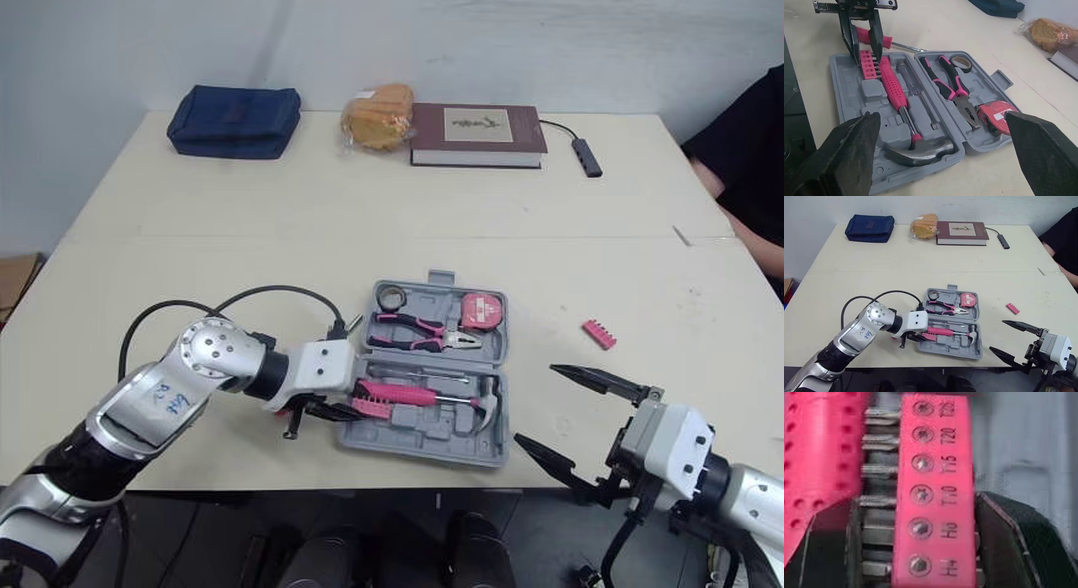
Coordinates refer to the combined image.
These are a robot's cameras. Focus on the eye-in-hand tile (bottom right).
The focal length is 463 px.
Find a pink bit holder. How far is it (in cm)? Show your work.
Location: (937, 497)
Opposite edges: (897, 499), (973, 499)
Size in pixels = 973 - 897 = 76 px
Physical size ≈ 1.6 cm
Distance from the camera = focal length * physical size / size in pixels = 463 * 1.6 / 76 = 9.7 cm
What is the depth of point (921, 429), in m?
0.104
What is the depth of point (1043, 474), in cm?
12.0
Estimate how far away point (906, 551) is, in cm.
9.2
